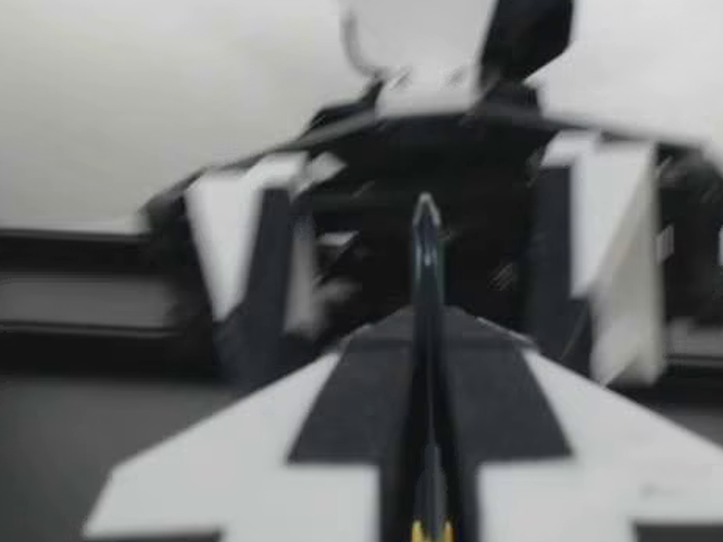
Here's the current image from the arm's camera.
| Euclidean distance the surface at <238, 30> to the surface at <147, 163> (cm) | 14 |
| depth to the surface at <147, 163> (cm) | 91 |
| depth reading for the surface at <80, 469> (cm) | 56 |
| measured depth of the surface at <238, 30> (cm) | 87 |
| d(the surface at <700, 0>, the surface at <14, 188>) (cm) | 60 |
| the surface at <213, 27> observed depth (cm) | 86 |
